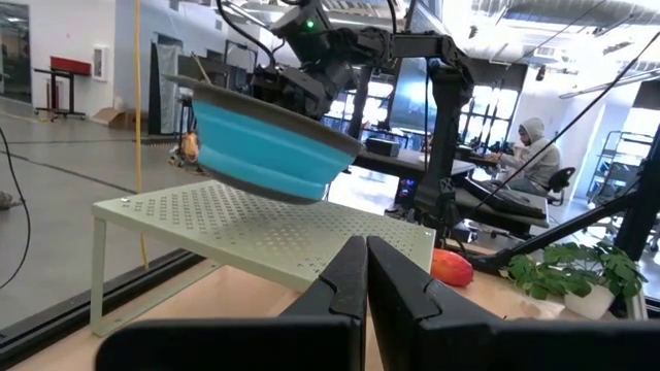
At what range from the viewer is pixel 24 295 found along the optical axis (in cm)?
163.0

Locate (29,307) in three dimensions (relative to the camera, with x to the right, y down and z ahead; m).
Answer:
(-1.427, 0.558, 1.554)

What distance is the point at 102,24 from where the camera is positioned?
5051mm

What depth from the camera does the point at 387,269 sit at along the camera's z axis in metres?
0.080

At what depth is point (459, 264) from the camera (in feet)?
2.053

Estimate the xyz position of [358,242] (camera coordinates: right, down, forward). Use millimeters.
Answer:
(8, 16, 100)

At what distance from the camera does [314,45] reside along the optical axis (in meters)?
0.460

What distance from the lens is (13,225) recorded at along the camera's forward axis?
89.00 inches

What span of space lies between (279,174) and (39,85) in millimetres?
6891

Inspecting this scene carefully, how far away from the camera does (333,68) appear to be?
19.02 inches

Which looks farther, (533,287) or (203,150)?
(533,287)

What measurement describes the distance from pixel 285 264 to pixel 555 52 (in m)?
5.416

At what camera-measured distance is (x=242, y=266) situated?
268mm

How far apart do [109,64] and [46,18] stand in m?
1.005

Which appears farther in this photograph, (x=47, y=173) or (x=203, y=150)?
(x=47, y=173)

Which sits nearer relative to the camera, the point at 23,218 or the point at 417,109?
the point at 417,109

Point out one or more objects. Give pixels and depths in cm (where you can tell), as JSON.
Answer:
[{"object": "colander", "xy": [267, 144], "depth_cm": 27.9}, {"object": "shelf", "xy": [258, 232], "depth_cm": 32.0}, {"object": "person", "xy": [531, 155]}]

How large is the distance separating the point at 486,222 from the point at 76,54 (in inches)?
252.37
